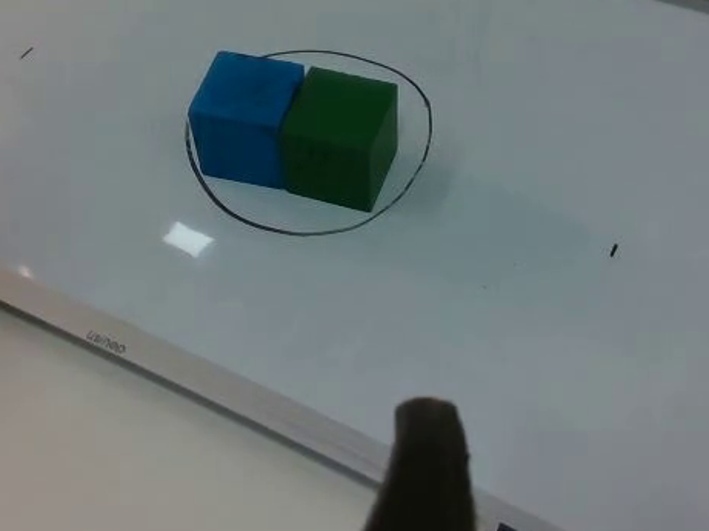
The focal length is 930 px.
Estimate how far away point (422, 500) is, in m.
0.091
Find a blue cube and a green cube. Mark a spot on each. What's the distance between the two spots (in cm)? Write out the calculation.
Blue cube: pixel (243, 99), depth ≈ 48.3 cm
Green cube: pixel (339, 134), depth ≈ 46.6 cm
Offset across the image ≈ 5.3 cm
Depth offset = 48.3 − 46.6 = 1.7 cm
Total distance = √(offset across the image² + depth offset²) = √(5.3² + 1.7²) = 5.6 cm
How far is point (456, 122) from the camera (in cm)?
54.2
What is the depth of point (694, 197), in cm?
49.8
